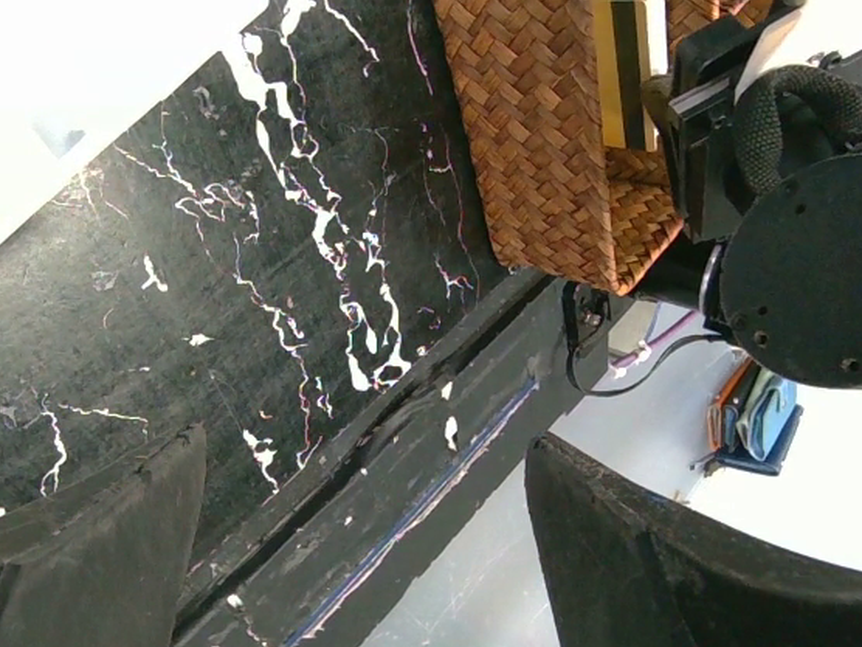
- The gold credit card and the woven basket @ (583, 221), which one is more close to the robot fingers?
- the woven basket
